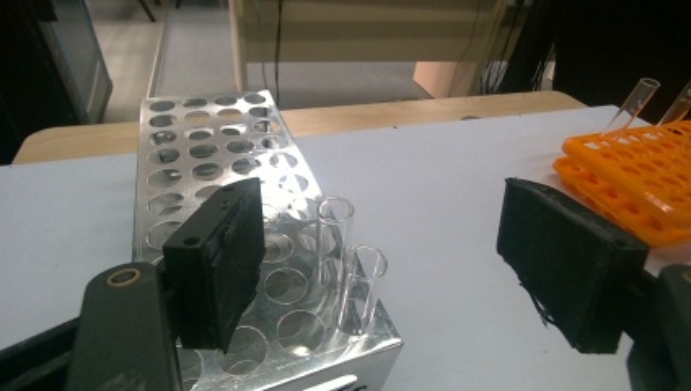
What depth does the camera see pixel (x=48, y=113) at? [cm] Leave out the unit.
112.3

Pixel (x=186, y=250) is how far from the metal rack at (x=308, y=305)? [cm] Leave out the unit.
9.6

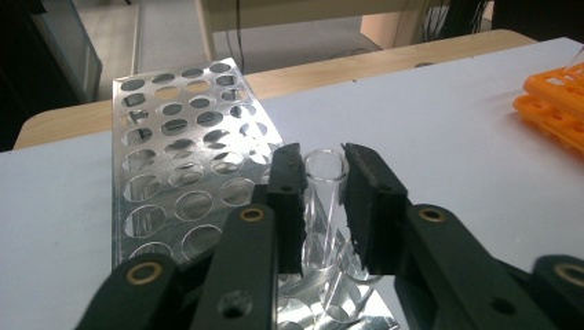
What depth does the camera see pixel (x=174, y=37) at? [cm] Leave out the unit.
220.4

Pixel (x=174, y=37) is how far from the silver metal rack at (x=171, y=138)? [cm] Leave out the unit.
235.5

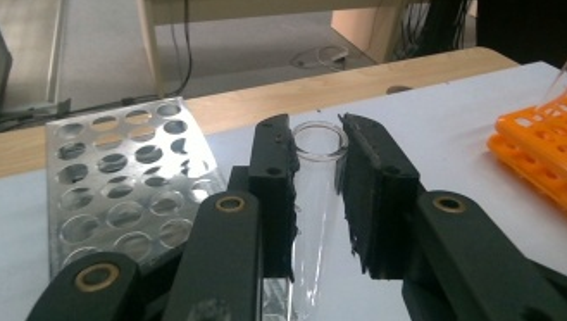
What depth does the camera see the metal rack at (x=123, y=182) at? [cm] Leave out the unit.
23.0

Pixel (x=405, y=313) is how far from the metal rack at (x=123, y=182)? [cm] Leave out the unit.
20.4

